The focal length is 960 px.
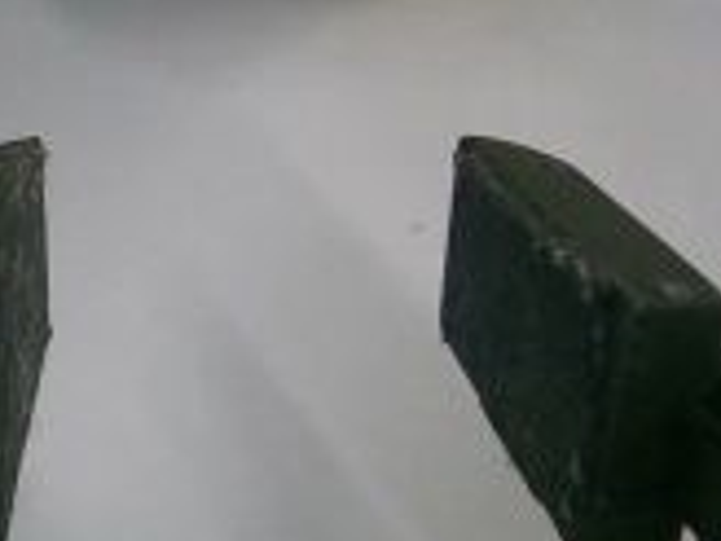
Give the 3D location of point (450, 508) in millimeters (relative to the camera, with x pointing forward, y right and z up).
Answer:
(158, 13, -36)

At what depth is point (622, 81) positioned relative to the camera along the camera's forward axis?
197mm

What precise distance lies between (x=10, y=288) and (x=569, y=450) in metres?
0.049

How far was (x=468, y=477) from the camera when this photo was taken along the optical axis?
0.160m

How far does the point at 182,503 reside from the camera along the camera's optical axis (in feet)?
0.521

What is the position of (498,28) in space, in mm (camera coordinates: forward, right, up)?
(205, 28, 51)

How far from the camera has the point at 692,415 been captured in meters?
0.079

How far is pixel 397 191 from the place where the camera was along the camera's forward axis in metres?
0.186

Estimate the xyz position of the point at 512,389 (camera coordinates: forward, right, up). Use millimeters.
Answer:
(92, 13, -10)

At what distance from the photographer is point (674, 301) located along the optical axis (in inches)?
2.99

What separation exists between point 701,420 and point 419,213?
0.109 m

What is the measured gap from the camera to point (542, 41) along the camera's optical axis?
20.3 centimetres

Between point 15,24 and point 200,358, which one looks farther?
point 15,24

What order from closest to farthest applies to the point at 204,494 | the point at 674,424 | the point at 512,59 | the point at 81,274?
1. the point at 674,424
2. the point at 204,494
3. the point at 81,274
4. the point at 512,59

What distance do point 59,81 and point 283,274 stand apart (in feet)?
0.236

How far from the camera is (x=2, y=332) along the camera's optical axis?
77 mm

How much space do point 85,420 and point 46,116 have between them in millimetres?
71

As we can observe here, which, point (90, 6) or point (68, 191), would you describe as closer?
point (68, 191)

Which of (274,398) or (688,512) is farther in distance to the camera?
(274,398)

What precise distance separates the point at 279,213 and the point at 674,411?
0.375 feet

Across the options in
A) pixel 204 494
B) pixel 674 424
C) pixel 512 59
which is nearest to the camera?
pixel 674 424

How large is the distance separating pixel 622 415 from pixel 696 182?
0.384 feet

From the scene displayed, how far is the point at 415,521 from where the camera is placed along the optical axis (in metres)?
0.157
